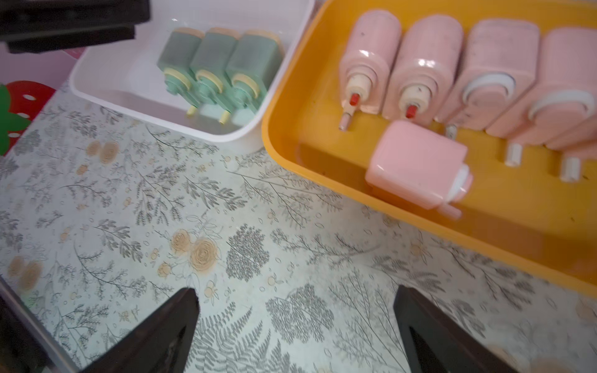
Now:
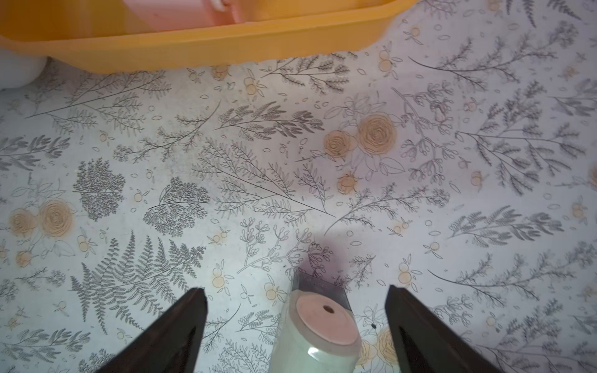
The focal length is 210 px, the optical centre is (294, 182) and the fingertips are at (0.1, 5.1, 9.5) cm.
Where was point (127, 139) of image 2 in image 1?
[288, 228]
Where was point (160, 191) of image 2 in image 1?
[292, 288]
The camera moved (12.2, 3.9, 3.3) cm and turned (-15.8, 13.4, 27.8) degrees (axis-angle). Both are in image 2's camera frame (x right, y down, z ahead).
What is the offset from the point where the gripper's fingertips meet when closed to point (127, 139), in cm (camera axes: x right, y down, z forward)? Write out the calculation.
Match in image 1: (288, 228)
Lens distortion: small
Corrected for the turn = (288, 228) rotated by (15.8, -13.4, -27.8) degrees = (249, 181)
Parallax in x = 249 − 127 = 122 px
Pixels from centre = 249 − 294 = -45 px
Depth = (focal length × move right − pixels from centre × move ahead) / parallax = (210 × 12.2 − (-45) × 3.3) / 122 = (2562 − (-148.5)) / 122 = 2710.5 / 122 = 22.2 cm
Right of the camera ≈ -17.7 cm
Down from the camera ≈ -4.3 cm
Offset = (right, down, depth) − fingertips = (-17.7, -4.3, 22.2) − (0.1, 5.1, 9.5) = (-17.8, -9.4, 12.7) cm
Is that point where the fingertips would close? no
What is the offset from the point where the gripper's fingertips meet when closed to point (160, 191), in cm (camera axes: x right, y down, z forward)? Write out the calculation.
Match in image 1: (292, 288)
Lens distortion: small
Corrected for the turn = (292, 288) rotated by (15.8, -13.4, -27.8) degrees = (279, 226)
Parallax in x = 279 − 160 = 119 px
Pixels from centre = 279 − 294 = -15 px
Depth = (focal length × move right − pixels from centre × move ahead) / parallax = (210 × 12.2 − (-15) × 3.3) / 119 = (2562 − (-49.5)) / 119 = 2611.5 / 119 = 21.9 cm
Right of the camera = (x − centre x) × depth / focal length = (160 − 294) × 21.9 / 210 = -14.0 cm
Down from the camera = (y − centre y) × depth / focal length = (191 − 182) × 21.9 / 210 = 0.9 cm
Offset = (right, down, depth) − fingertips = (-14.0, 0.9, 21.9) − (0.1, 5.1, 9.5) = (-14.1, -4.2, 12.4) cm
Is that point where the fingertips would close? no
